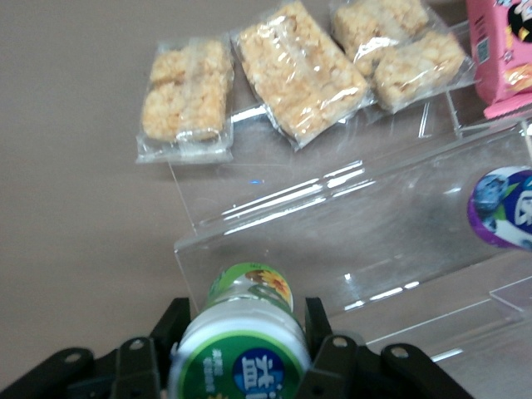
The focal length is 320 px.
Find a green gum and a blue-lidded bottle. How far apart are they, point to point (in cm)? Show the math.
Green gum: pixel (242, 344), depth: about 11.2 cm
Blue-lidded bottle: pixel (503, 209), depth: about 17.0 cm
Gap in the image plane: about 14.2 cm
Depth gap = 17.0 - 11.2 = 5.8 cm
Distance = sqrt(gap in the image plane^2 + depth gap^2) = sqrt(14.2^2 + 5.8^2) = 15.3 cm
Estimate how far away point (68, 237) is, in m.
0.285
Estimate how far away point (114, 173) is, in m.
0.284
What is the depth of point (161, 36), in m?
0.280
